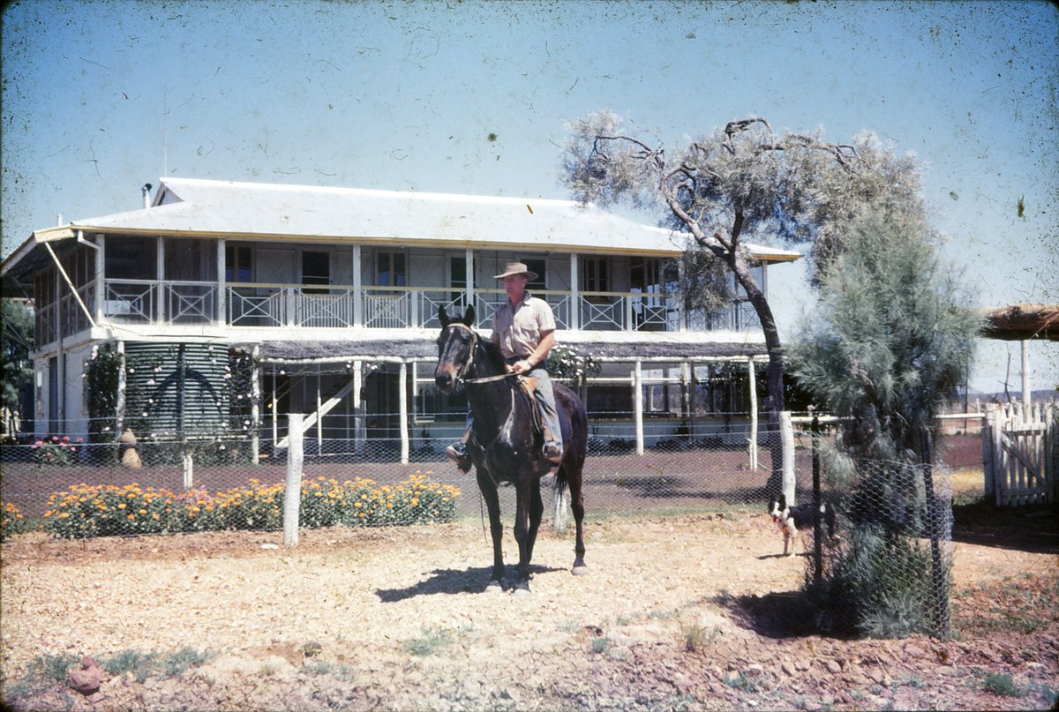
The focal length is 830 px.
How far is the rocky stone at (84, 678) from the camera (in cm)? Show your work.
Opposite edges: (70, 688), (97, 663)
Physical size ≈ 21.2 cm
Size in pixels = √((97 − 70)² + (688 − 663)²) = 37 px
Depth = focal length × physical size / size in pixels = 830 × 21.2 / 37 = 475.6 cm
